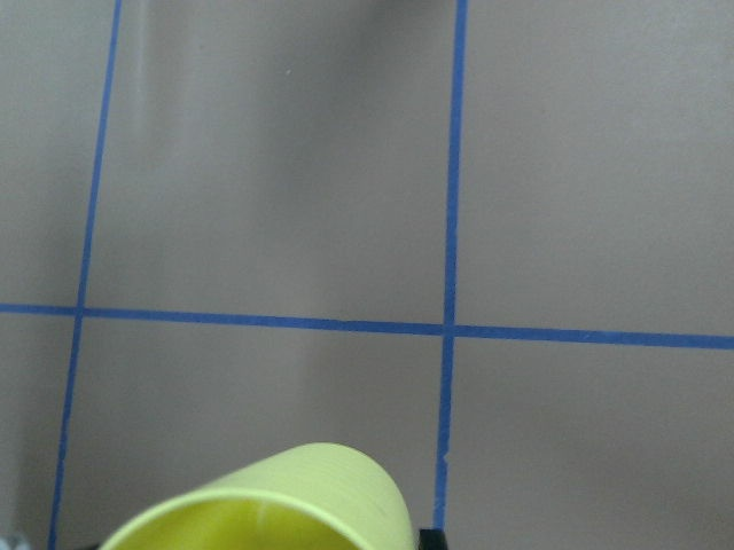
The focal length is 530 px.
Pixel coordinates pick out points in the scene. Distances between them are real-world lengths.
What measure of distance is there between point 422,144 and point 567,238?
14.8 centimetres

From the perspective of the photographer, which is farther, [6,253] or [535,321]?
[6,253]

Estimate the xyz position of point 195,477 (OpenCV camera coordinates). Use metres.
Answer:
(-0.157, 0.187, 0.484)

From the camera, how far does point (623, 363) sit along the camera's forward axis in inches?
16.02

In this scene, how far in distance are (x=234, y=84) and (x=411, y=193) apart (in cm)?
21.7

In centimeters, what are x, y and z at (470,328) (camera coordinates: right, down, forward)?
(8.7, 4.6, 44.4)

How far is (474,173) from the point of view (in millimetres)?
462

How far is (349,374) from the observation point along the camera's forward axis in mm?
465

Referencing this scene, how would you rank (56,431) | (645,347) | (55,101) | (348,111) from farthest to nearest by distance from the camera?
(55,101)
(56,431)
(348,111)
(645,347)

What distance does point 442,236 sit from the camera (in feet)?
1.501

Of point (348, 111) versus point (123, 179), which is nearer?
point (348, 111)

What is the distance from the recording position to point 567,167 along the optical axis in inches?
17.29

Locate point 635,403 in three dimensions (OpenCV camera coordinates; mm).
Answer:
(205, 100, 402)

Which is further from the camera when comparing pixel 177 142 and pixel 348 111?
pixel 177 142

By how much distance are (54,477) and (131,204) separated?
28.4cm

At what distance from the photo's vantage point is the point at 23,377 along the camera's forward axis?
55.6cm

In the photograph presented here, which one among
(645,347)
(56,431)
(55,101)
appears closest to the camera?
(645,347)

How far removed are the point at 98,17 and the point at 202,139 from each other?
0.637ft

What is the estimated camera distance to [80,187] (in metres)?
0.561

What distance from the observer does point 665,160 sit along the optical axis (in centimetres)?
41.8

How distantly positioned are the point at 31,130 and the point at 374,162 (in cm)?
40.1

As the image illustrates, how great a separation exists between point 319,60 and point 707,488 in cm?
48.0

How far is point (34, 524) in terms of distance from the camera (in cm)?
52.1
